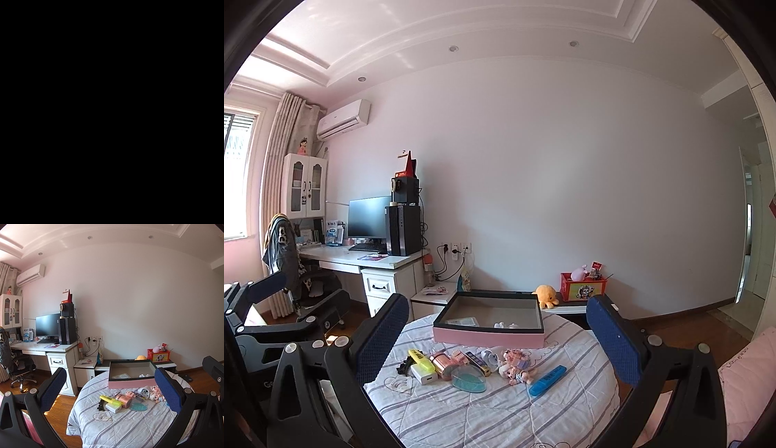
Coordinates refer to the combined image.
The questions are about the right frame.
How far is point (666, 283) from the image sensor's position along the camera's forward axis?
4.978 feet

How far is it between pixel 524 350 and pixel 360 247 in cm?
177.1

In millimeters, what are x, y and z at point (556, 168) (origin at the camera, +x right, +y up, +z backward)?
(473, 537, -1579)

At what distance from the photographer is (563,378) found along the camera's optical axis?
34.7 centimetres

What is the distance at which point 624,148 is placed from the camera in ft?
4.881

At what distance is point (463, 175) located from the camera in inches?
65.55

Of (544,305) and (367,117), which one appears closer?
(544,305)

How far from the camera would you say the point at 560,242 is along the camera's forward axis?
1.616m

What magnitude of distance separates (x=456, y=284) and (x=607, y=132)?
1822 mm

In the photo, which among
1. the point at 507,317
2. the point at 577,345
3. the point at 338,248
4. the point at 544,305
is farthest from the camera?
the point at 338,248

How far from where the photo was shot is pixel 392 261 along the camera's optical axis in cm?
127.1

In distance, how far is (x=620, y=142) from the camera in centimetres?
148.9

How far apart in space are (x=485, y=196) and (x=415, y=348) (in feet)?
4.433

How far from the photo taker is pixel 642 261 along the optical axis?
1540 millimetres

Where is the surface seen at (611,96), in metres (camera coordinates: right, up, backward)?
(1.080, 1.304, -1.448)

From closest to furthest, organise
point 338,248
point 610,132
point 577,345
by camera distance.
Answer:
point 577,345
point 610,132
point 338,248

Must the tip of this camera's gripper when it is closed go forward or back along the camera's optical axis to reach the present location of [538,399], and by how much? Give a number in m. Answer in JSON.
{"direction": "forward", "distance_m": 0.166}

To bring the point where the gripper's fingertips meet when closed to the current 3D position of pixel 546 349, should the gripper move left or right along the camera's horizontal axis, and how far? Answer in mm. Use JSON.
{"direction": "right", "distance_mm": 123}

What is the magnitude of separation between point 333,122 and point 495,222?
7.195 ft

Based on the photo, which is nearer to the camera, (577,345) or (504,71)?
(577,345)

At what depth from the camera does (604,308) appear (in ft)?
0.296

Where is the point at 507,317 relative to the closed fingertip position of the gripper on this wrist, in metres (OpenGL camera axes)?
(0.035, -0.218, -0.507)

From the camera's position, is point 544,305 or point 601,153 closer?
point 544,305

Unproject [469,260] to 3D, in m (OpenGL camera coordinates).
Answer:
(-0.208, -0.199, -1.712)

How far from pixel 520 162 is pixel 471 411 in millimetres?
1619

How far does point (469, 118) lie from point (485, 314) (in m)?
1.606

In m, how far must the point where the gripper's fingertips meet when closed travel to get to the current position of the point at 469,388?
0.329
